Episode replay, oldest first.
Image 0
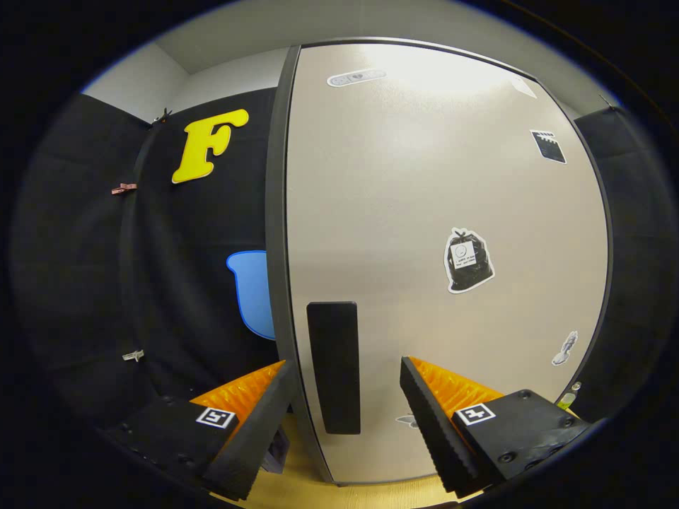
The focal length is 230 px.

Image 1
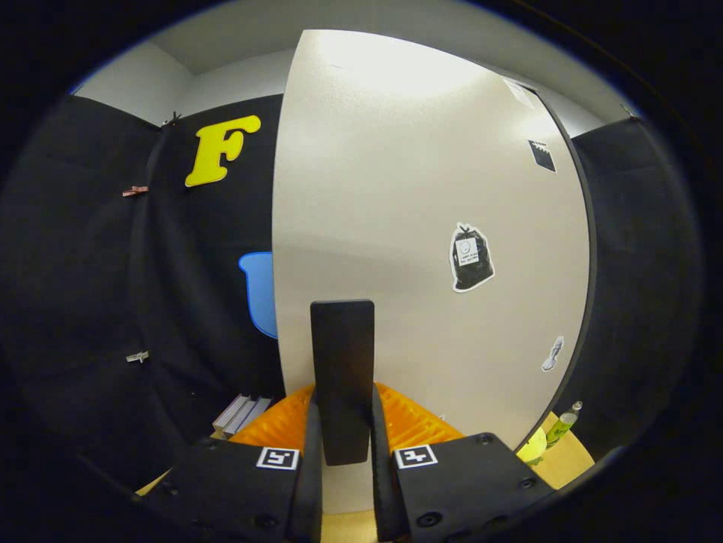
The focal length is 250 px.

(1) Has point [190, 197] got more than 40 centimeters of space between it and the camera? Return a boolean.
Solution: True
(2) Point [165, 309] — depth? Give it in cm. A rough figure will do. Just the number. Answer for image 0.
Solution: 58
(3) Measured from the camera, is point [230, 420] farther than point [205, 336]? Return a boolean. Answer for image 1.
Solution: False
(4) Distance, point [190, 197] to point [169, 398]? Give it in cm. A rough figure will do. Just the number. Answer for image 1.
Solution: 85
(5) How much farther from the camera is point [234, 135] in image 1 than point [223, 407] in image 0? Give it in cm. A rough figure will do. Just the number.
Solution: 54
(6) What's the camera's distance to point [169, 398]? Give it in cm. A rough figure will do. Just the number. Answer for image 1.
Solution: 59
